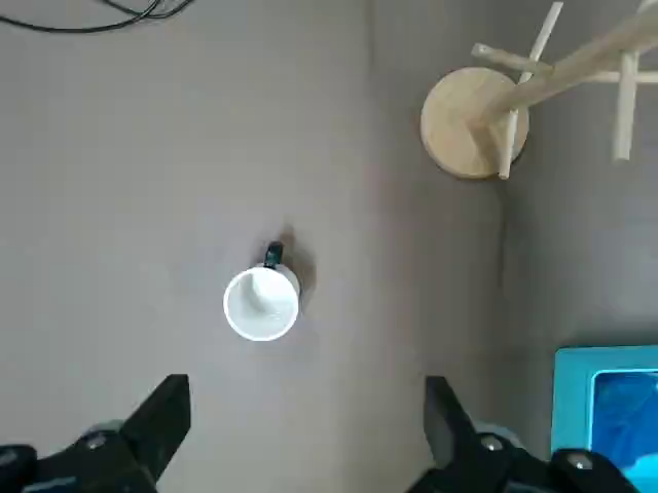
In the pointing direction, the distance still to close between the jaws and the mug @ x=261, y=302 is 0.430 m.
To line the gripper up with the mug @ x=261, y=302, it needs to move 0.102 m left.
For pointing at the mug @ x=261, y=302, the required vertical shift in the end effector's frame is down.
